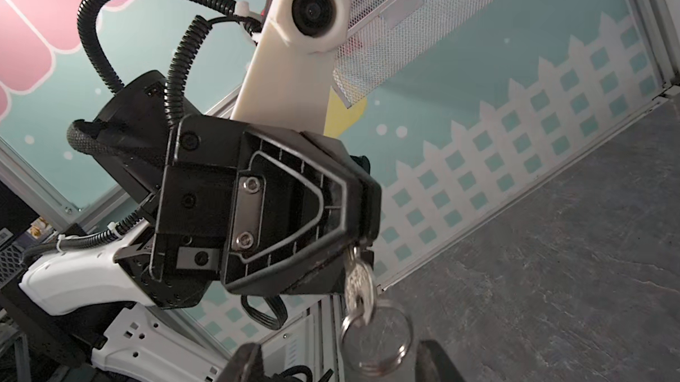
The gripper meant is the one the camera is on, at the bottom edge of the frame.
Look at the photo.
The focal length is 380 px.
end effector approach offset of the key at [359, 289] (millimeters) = 25
